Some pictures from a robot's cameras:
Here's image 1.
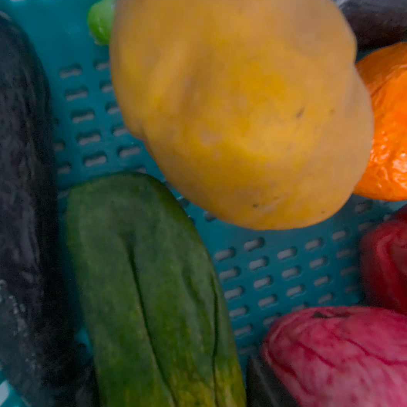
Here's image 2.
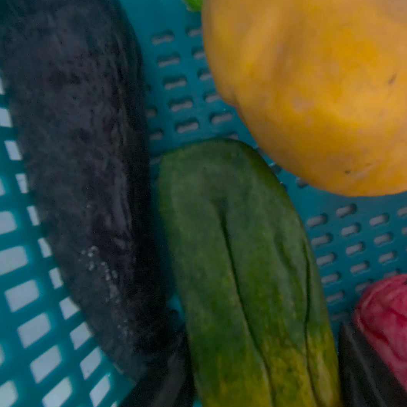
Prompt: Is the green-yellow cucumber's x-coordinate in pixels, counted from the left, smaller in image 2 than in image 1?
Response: No

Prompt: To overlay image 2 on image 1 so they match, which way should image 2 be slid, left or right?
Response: Left

